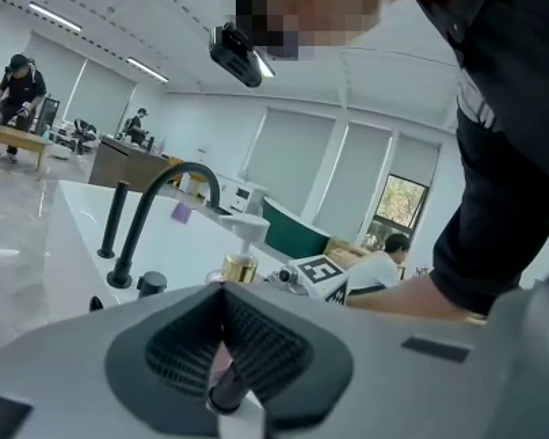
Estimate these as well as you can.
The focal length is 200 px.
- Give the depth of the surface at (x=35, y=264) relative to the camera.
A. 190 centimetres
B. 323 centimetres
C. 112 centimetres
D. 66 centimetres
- D
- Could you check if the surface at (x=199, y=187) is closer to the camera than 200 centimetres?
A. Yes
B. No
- B
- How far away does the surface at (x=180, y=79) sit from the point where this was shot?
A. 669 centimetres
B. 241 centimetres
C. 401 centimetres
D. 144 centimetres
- C
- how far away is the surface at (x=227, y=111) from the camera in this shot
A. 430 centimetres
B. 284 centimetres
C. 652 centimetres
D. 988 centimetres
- A
